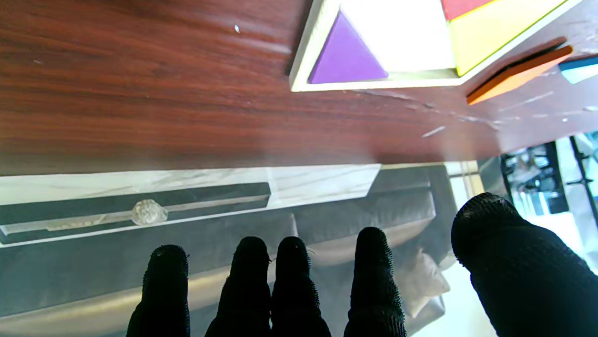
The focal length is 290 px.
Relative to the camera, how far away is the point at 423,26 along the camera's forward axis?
0.176 m

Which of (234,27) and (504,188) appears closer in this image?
(234,27)

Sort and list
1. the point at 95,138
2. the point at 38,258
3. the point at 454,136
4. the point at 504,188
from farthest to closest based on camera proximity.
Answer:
the point at 504,188 → the point at 454,136 → the point at 38,258 → the point at 95,138

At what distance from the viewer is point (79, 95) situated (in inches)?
8.25

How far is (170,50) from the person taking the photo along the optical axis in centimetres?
17.9

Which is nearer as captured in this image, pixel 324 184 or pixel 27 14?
pixel 27 14

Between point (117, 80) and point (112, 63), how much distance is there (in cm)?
2.1

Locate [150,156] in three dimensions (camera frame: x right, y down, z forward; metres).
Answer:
(-0.192, -0.015, 0.369)

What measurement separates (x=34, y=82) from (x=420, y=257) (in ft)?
2.543

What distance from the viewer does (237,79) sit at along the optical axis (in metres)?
0.225

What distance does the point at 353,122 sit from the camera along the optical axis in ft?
1.207

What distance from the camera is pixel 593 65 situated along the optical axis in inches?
11.17

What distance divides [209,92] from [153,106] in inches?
2.03

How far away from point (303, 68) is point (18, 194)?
16.04 inches

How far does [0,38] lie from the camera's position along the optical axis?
146mm

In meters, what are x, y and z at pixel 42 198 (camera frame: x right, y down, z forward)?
(-0.337, 0.040, 0.370)

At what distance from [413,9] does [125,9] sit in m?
0.150

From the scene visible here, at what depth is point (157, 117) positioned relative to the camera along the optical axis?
0.264m

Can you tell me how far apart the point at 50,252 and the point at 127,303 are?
117mm

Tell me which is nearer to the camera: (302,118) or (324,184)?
(302,118)

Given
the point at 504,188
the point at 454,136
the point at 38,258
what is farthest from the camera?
the point at 504,188

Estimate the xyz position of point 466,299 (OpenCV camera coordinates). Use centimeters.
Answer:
(46.2, 36.1, 78.4)

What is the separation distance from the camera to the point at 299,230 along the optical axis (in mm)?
561
